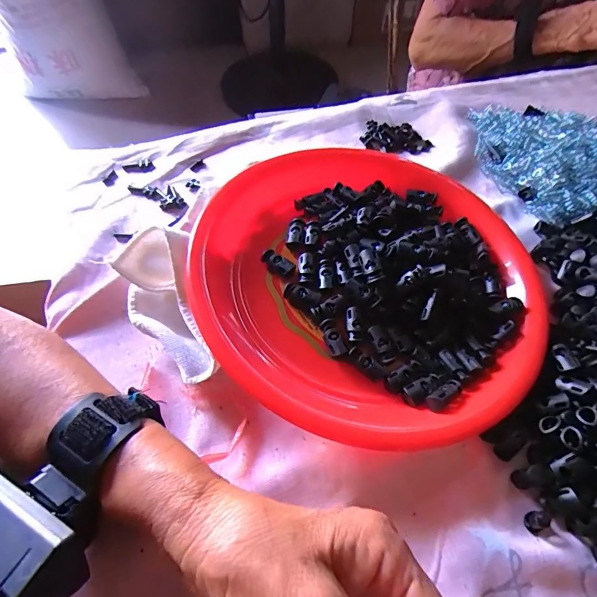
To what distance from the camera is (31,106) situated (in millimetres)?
1280

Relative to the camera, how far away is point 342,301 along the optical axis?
0.282 m

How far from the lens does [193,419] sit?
0.860 ft

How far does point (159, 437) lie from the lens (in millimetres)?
198

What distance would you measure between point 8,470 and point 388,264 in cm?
26.1

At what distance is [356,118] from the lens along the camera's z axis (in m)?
0.425

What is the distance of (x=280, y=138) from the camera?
16.73 inches

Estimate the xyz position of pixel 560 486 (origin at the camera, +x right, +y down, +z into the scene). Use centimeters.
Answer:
(15.3, 11.0, 22.9)

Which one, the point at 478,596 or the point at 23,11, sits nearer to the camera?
the point at 478,596

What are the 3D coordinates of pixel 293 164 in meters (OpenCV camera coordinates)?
(-0.005, -0.118, 0.343)

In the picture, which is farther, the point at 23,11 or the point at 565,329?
the point at 23,11

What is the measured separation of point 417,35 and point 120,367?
2.168ft

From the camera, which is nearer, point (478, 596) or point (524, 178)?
point (478, 596)

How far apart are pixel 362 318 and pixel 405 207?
0.117 metres

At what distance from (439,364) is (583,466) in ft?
0.316

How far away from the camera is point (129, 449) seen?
0.623 feet

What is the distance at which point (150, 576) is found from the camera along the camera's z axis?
21.2 cm

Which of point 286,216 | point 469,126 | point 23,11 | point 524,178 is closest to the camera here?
point 286,216

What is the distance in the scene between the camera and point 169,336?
265 millimetres

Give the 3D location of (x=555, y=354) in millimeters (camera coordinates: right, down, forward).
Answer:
(176, 38, 268)

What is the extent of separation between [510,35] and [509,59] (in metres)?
0.031

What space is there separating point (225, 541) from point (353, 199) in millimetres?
264

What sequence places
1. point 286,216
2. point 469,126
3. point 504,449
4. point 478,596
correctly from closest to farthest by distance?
point 478,596 < point 504,449 < point 286,216 < point 469,126
